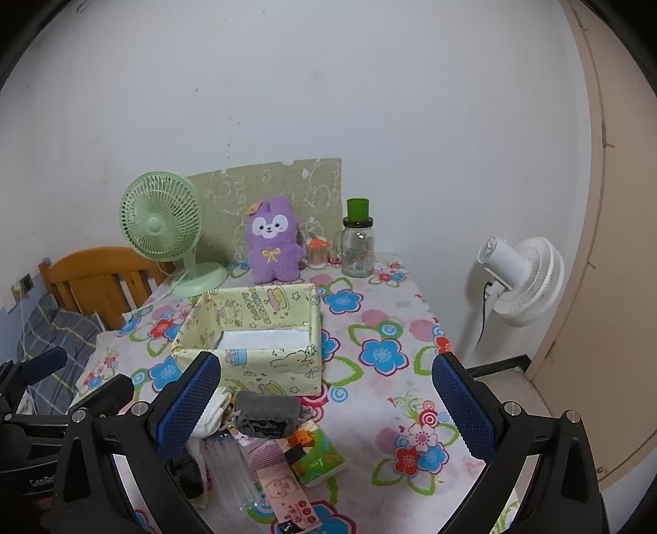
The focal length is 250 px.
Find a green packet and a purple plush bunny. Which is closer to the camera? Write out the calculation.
Green packet: at (320, 458), depth ≈ 22.4 cm
Purple plush bunny: at (273, 247), depth ≈ 59.2 cm
Depths: 22.4 < 59.2
Closer: green packet
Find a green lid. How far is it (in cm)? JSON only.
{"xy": [358, 208], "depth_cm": 54.6}
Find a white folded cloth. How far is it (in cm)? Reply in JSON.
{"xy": [212, 413], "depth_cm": 24.5}
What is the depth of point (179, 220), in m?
0.46
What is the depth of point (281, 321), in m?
0.43
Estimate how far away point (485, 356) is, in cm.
101.9
